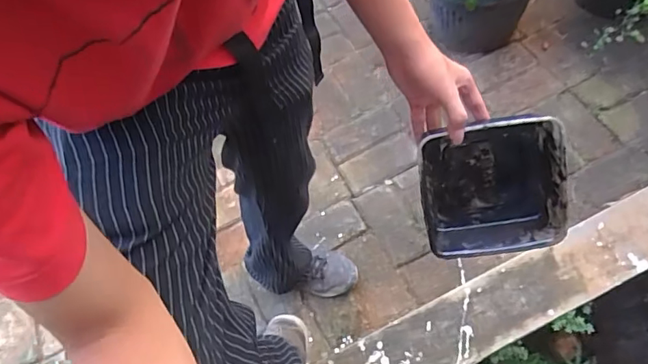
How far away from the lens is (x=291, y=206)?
85.2 cm

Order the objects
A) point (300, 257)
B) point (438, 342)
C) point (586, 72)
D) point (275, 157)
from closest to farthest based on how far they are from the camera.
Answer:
point (275, 157), point (438, 342), point (300, 257), point (586, 72)

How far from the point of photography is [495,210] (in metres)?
0.651

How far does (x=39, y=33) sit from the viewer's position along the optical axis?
221 millimetres

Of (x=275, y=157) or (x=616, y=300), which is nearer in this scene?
(x=275, y=157)

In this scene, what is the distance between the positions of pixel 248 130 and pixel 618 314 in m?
1.452

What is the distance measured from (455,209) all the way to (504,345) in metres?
0.414

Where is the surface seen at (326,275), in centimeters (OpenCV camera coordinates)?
(0.6, 21.2, 116.6)

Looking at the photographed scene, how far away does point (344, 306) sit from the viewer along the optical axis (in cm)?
117.2

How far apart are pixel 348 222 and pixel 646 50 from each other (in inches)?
36.29

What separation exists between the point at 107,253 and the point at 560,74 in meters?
1.364

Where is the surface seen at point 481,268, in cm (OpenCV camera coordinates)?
(35.8, 19.7, 117.0)

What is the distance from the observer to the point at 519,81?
1.400 metres

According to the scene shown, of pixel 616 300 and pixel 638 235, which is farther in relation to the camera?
pixel 616 300

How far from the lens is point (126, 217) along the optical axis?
438mm

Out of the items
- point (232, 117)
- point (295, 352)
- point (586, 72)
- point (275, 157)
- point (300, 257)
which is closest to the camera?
point (232, 117)

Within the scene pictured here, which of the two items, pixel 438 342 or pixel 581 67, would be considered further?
pixel 581 67

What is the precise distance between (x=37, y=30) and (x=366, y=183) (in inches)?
44.28

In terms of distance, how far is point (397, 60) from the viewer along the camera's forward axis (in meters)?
0.541

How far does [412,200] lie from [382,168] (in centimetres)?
12.3

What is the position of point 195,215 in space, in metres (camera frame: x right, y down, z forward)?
(-0.124, 0.033, 0.494)

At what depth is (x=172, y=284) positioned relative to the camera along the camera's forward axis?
1.471ft

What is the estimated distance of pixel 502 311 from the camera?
948 millimetres
